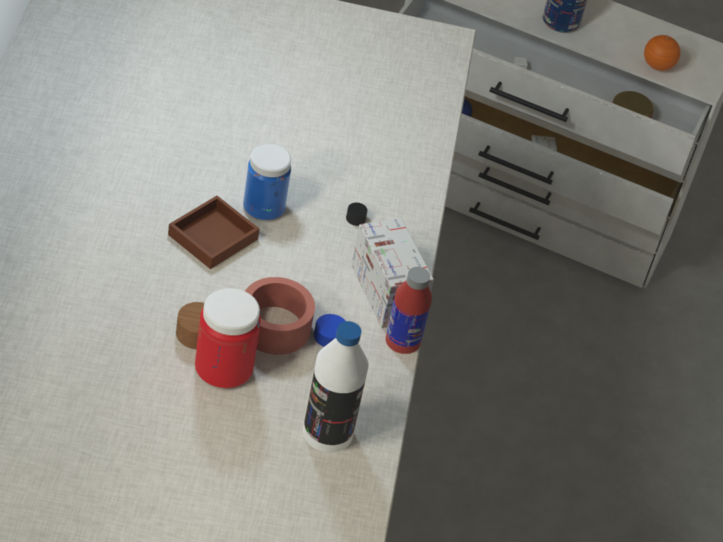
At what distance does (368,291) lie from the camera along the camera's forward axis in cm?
241.7

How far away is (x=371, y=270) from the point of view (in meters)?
2.393

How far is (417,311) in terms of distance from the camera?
7.565 ft

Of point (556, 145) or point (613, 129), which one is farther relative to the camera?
point (556, 145)

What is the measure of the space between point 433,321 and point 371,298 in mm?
1284

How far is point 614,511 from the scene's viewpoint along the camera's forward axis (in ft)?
11.161

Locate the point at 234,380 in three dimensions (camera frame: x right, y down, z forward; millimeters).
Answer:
(-166, 143, 2263)

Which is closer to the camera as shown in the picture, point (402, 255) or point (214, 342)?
point (214, 342)

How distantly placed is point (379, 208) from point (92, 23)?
0.583 m

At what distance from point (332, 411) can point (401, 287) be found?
22.6cm

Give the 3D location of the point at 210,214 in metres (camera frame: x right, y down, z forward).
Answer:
(-0.218, -0.081, 2.494)

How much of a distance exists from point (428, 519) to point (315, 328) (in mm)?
1065

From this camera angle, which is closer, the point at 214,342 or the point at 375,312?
the point at 214,342

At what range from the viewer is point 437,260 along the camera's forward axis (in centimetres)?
381.8

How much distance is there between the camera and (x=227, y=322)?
2198 mm

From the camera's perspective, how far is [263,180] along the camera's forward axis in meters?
2.446

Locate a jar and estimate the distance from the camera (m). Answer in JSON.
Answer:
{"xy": [227, 338], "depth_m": 2.203}

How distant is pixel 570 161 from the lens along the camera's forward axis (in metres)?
3.627
